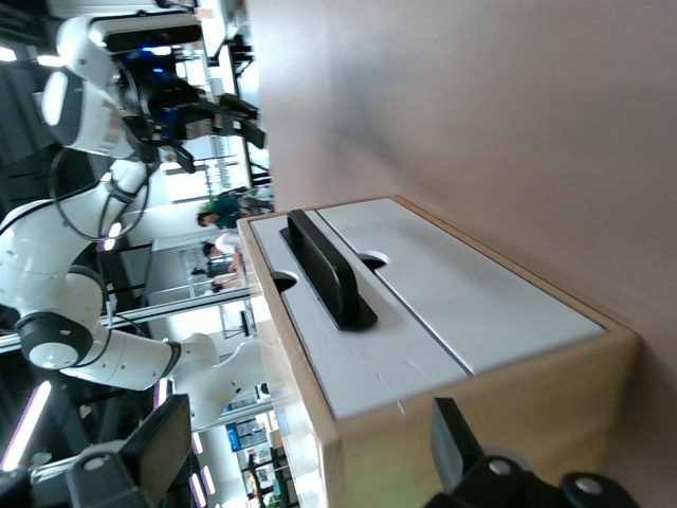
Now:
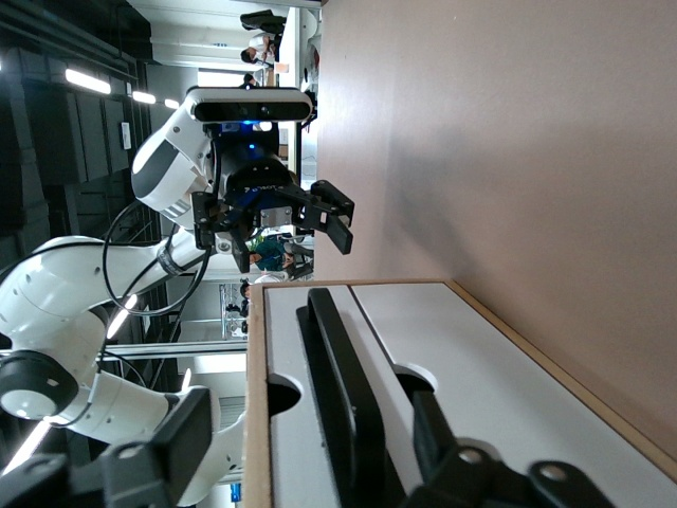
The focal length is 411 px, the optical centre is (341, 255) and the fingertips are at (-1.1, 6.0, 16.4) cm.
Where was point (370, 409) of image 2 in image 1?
[346, 267]
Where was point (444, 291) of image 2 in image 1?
[389, 203]
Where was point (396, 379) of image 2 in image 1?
[360, 261]
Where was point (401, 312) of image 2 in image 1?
[358, 221]
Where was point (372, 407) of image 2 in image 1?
[346, 265]
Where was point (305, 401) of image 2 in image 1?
[301, 282]
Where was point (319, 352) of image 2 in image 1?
[303, 254]
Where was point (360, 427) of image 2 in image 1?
[340, 278]
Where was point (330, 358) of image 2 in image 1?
[314, 248]
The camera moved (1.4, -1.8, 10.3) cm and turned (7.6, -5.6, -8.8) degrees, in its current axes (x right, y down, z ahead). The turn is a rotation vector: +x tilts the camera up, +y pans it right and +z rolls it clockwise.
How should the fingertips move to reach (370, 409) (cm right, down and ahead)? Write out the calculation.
Same point in image 1: (346, 267)
Lens distortion: small
Corrected for the turn = (346, 267) rotated by (-7.6, 5.6, 8.8) degrees = (380, 326)
Parallax in y = 326 - 409 = -83 px
Pixels from centre = 326 - 255 = 71 px
Depth = (focal length * move down - pixels from centre * move ahead) / parallax = (411 * (-1.8) - 71 * 10.3) / (-83) = (-739.8 - 731.3) / (-83) = -1471.1 / (-83) = 17.7 cm
Right of the camera = (x - centre x) * depth / focal length = (370 - 341) * 17.7 / 411 = 1.2 cm
Down from the camera = (y - centre y) * depth / focal length = (409 - 255) * 17.7 / 411 = 6.6 cm
From the fingertips = (right, down, depth) - fingertips = (1.2, 6.6, 17.7) - (-1.1, 6.0, 16.4) = (2.3, 0.6, 1.3) cm
Is that point where the fingertips would close? maybe
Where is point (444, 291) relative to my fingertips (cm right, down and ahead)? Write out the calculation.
Same point in image 1: (389, 203)
Lens distortion: small
Corrected for the turn = (389, 203) rotated by (-7.6, 5.6, 8.8) degrees = (433, 268)
Parallax in y = 268 - 291 = -23 px
Pixels from centre = 268 - 255 = 13 px
Depth = (focal length * move down - pixels from centre * move ahead) / parallax = (411 * (-1.8) - 13 * 10.3) / (-23) = (-739.8 - 133.9) / (-23) = -873.7 / (-23) = 38.0 cm
Right of the camera = (x - centre x) * depth / focal length = (444 - 341) * 38.0 / 411 = 9.5 cm
Down from the camera = (y - centre y) * depth / focal length = (291 - 255) * 38.0 / 411 = 3.3 cm
From the fingertips = (right, down, depth) - fingertips = (9.5, 3.3, 38.0) - (-1.1, 6.0, 16.4) = (10.6, -2.7, 21.6) cm
Is that point where the fingertips would close? no
